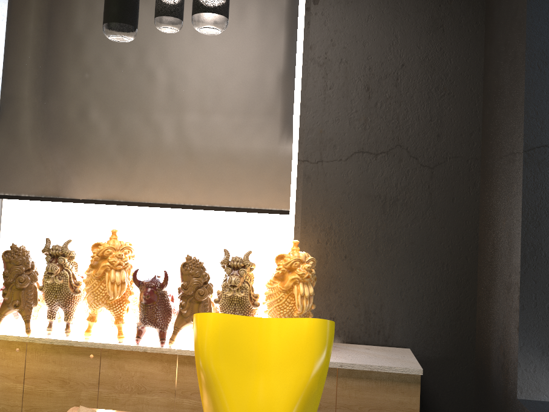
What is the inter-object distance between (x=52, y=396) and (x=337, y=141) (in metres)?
2.30

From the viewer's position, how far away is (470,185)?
3385 mm

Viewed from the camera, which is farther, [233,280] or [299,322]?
[233,280]

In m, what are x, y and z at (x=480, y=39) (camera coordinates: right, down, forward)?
(1.31, -1.06, 3.36)

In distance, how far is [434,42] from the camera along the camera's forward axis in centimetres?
338

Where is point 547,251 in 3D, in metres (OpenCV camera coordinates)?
(1.35, 0.22, 2.70)

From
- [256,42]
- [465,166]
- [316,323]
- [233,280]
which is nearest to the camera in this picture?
[316,323]

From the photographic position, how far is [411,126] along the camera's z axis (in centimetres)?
341

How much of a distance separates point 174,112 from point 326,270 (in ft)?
4.98

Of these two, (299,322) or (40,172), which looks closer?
(299,322)

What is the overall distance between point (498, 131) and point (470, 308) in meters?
1.11

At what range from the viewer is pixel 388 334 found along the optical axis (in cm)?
344

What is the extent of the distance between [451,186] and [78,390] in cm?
256

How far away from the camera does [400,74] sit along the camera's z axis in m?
3.40

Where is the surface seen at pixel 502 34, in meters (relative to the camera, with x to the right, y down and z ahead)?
(1.31, -0.99, 3.04)

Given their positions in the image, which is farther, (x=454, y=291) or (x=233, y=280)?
(x=454, y=291)

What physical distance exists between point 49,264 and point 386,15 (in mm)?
2588

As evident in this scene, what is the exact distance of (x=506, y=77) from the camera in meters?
2.96

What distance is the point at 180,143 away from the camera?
12.2 feet

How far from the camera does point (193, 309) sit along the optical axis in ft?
10.1

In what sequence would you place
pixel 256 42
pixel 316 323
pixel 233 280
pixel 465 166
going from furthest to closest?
pixel 256 42, pixel 465 166, pixel 233 280, pixel 316 323

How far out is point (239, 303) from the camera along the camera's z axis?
3110 mm

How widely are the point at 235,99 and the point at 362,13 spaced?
3.37 feet
